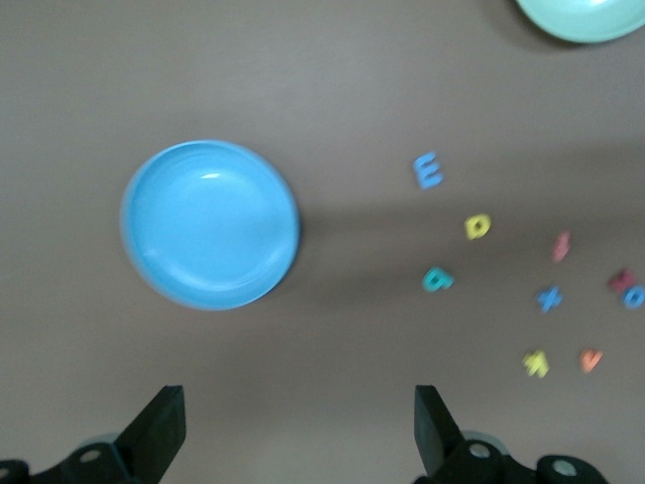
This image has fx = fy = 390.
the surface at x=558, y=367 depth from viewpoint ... 530 millimeters
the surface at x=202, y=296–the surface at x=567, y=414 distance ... 531 millimeters
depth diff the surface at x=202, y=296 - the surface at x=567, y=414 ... -73 millimeters
